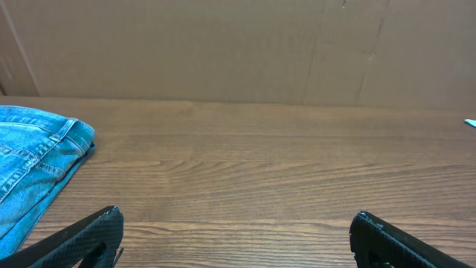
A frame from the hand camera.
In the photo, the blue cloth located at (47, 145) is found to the left of the gripper.
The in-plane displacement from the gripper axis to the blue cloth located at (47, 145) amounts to 10 inches to the left and 3 inches down.
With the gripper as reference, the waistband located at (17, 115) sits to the left.
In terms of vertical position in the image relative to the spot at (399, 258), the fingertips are further up.
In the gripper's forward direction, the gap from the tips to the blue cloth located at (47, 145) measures 8 inches.
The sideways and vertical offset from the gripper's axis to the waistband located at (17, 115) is 13 inches to the left and 2 inches down.
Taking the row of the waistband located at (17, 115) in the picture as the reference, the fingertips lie below it.
